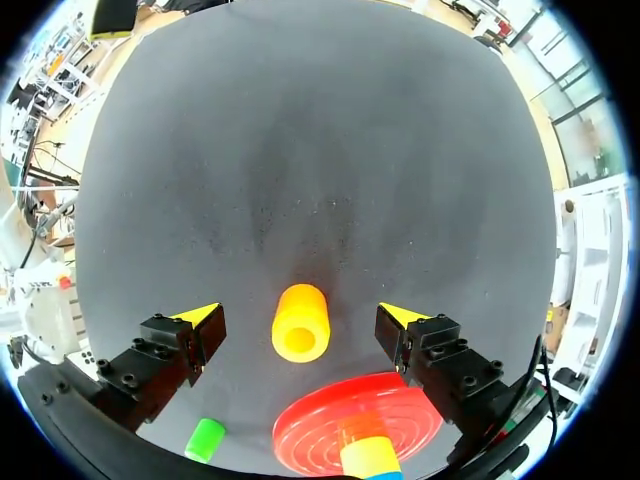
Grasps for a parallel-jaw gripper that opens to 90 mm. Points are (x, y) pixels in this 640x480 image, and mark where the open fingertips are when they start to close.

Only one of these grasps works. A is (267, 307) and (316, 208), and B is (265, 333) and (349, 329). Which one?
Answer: B

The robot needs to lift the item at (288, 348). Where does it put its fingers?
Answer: [[261, 307], [346, 319]]

